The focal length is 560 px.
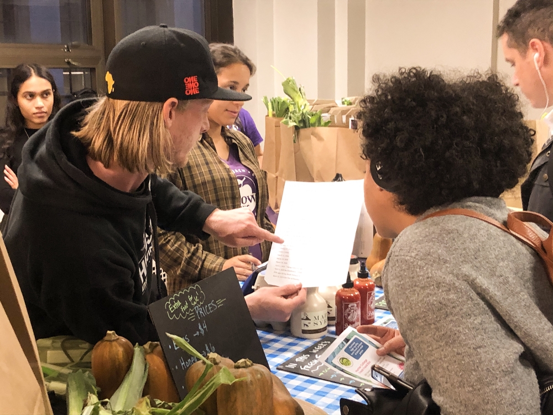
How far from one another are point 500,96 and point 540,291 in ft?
1.14

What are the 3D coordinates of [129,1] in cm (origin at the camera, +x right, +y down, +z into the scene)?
(-108, -151, 412)

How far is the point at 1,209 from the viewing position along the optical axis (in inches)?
127

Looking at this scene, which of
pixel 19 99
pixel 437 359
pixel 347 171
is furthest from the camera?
pixel 19 99

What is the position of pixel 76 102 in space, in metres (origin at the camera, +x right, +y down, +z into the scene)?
(-0.48, -0.25, 1.33)

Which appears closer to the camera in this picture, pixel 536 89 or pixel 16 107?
pixel 536 89

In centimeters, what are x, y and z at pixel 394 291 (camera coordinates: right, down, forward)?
(19, 14, 90)

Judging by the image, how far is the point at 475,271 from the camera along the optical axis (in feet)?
2.74

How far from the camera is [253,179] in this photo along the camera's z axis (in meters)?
2.23

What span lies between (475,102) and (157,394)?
0.74 meters

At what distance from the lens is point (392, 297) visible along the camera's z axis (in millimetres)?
909

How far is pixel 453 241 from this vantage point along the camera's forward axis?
0.87 m

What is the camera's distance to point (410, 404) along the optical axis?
0.88 meters

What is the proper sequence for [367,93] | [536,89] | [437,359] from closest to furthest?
[437,359] → [367,93] → [536,89]

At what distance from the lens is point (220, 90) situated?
1.38 metres

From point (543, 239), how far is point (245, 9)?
3.59m

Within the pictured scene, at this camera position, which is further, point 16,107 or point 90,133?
point 16,107

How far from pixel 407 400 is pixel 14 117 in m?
3.24

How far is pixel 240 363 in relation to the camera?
0.87 metres

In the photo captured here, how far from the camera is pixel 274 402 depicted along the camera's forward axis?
2.93 feet

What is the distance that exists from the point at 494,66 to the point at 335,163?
1.81m

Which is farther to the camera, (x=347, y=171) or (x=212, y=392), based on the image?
(x=347, y=171)

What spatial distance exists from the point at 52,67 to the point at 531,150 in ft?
11.6
